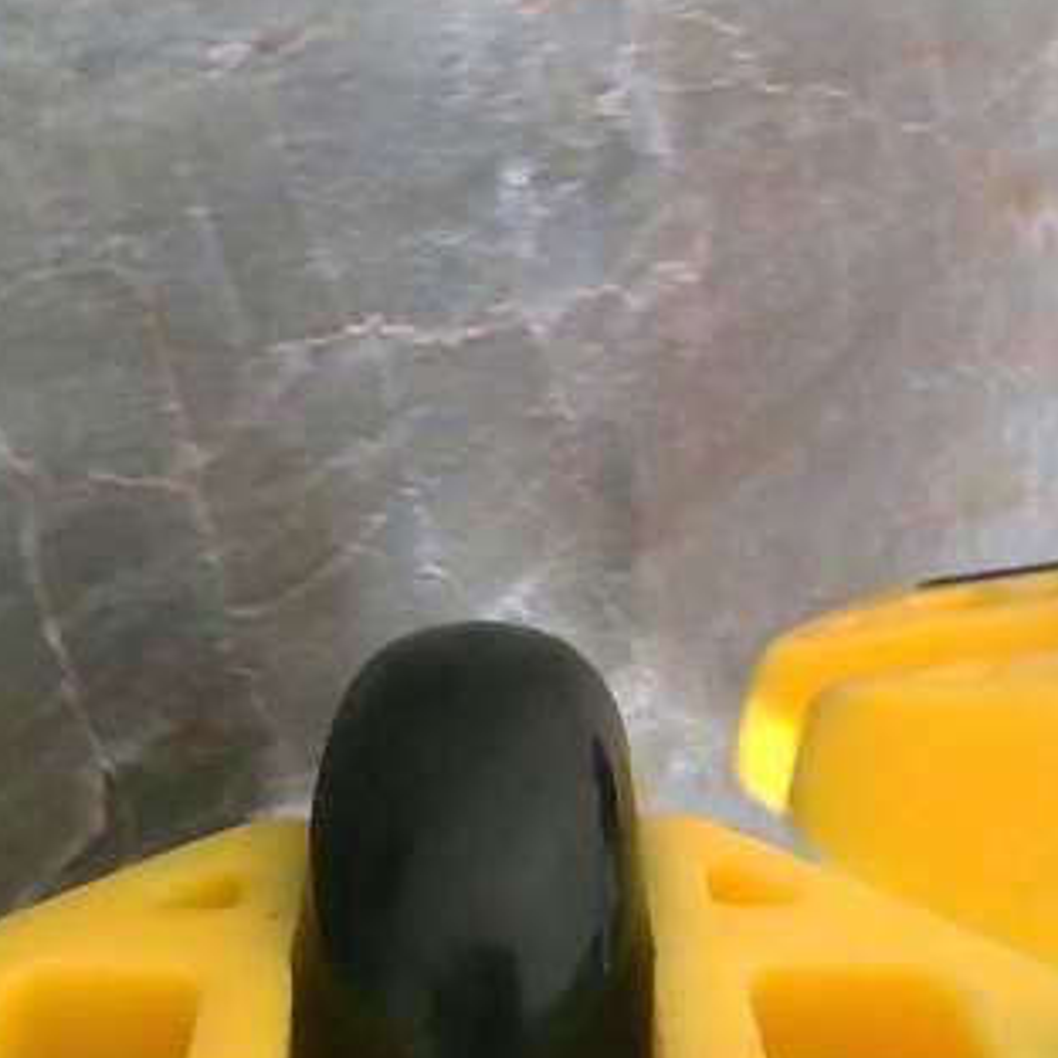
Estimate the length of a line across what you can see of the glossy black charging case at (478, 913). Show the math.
Actual size ≈ 1.9 cm
Endpoints: (303, 913), (649, 913)
Apparent size = 649 − 303 = 346 px
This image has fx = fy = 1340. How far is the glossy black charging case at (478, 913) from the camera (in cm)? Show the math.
Distance = focal length × actual size / apparent size = 1340 × 1.9 / 346 = 7.4 cm
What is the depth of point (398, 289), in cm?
11.6
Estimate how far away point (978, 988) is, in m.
0.067
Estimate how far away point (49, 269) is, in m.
0.090
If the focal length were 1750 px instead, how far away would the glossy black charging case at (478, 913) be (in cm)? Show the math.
Distance = focal length × actual size / apparent size = 1750 × 1.9 / 346 = 9.6 cm
